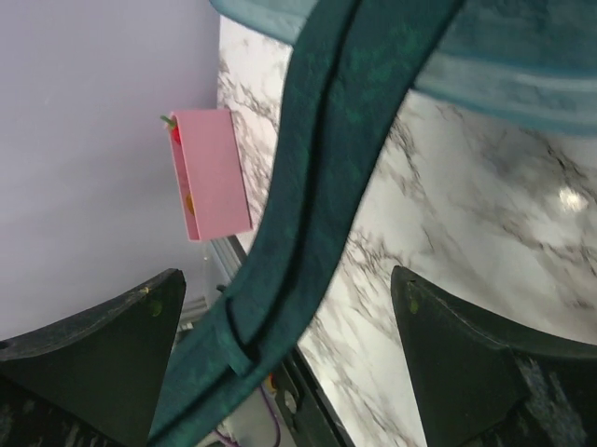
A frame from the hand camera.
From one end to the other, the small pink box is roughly 16.5cm.
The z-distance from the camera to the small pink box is 46.9cm.
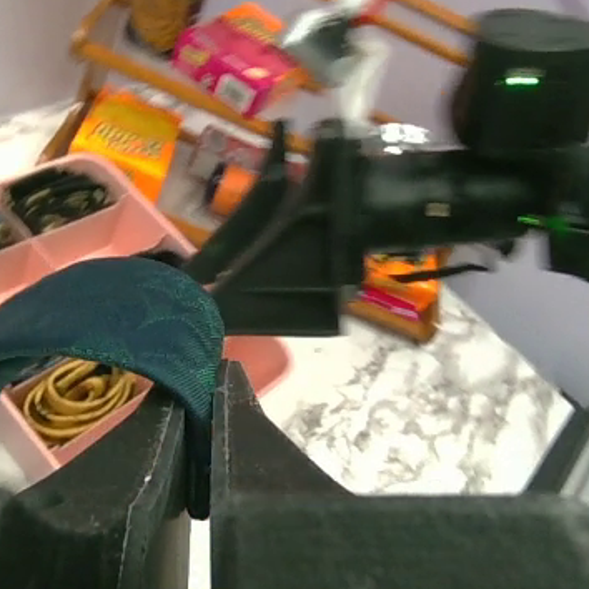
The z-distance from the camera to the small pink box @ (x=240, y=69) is 64.5cm.
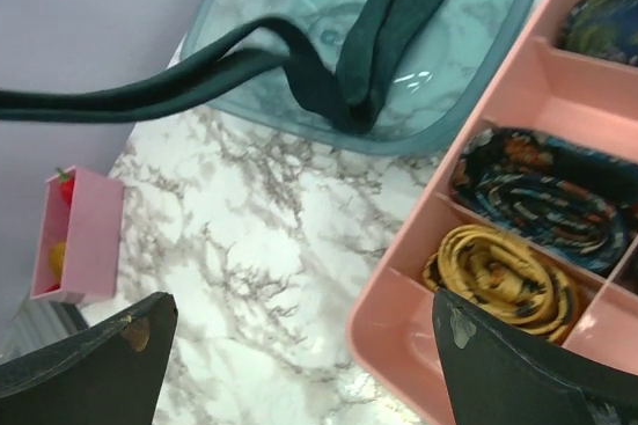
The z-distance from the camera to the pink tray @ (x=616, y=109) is 31.3cm.
